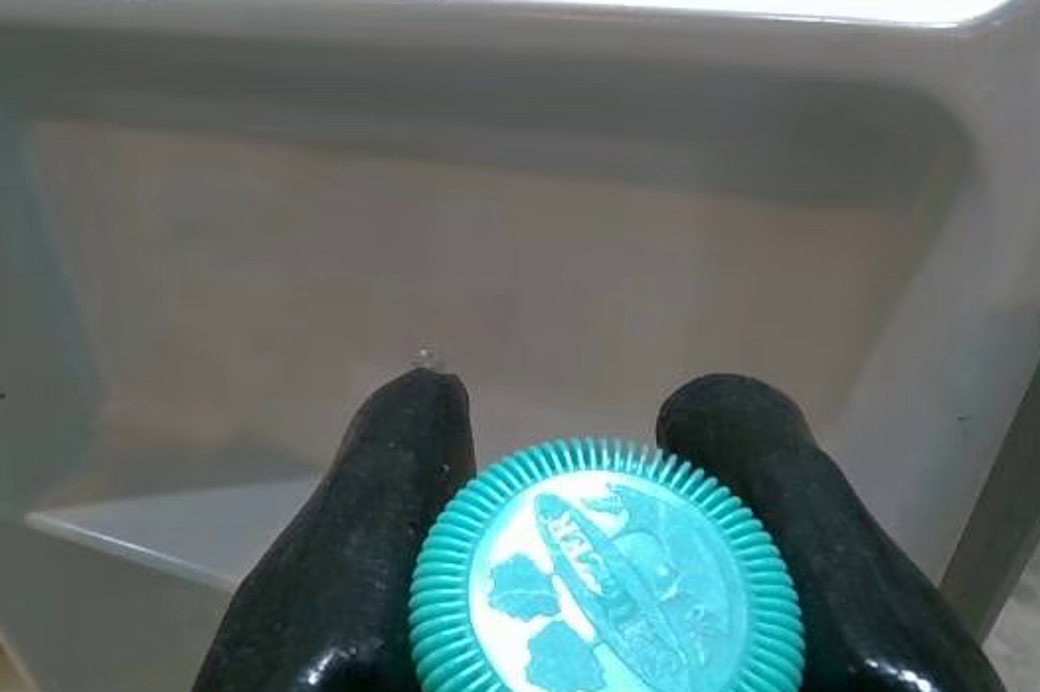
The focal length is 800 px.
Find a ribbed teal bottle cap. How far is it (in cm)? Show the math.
Position in the image: (606, 617)
Opposite edges: (412, 642), (801, 642)
Size in the image = 801 - 412 = 389 px
Real size: about 3.0 cm
Depth = focal length * real size / size in the image = 800 * 3.0 / 389 = 6.2 cm
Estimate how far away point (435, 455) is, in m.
0.080
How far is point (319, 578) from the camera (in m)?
0.063
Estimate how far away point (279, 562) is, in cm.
6.6
